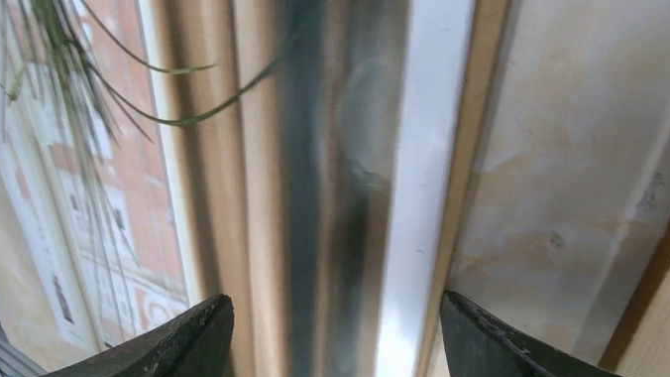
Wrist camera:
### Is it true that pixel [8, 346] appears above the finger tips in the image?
no

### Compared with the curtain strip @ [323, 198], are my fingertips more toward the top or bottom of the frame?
bottom

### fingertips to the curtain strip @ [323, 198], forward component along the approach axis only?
3.2cm

